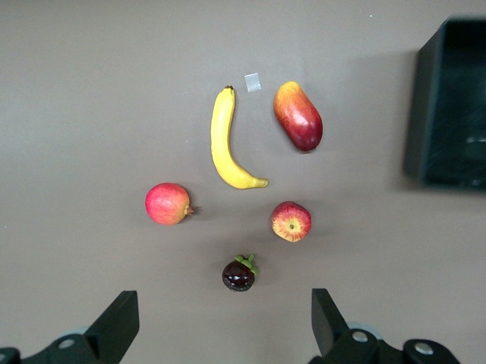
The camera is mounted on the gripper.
TCP to the small red apple near (291,219) along tool axis (centimetres): 34.2
the small red apple near (291,219) side relative to gripper (left/right): right
wrist frame vert delta from the gripper axis to the banana (centimetres): 4.6 up
the banana camera range (centimetres): 53.2
